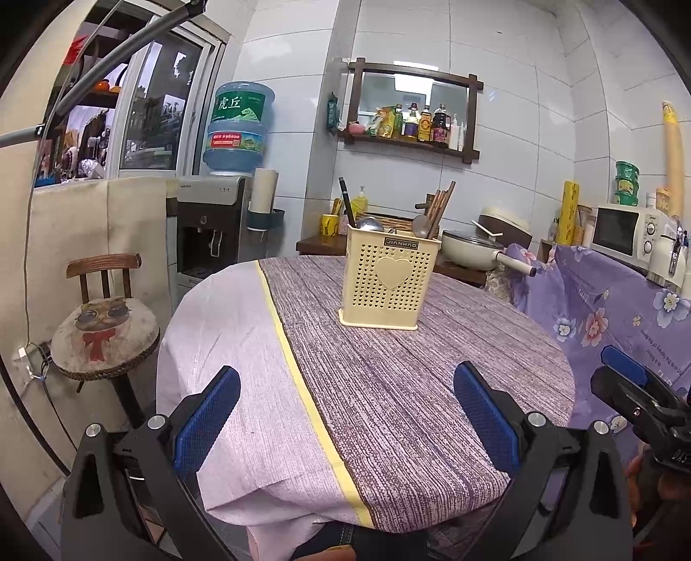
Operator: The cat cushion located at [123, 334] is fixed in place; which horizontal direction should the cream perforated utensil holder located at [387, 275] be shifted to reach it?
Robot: Left
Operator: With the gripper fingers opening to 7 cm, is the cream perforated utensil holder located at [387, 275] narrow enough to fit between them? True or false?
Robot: False
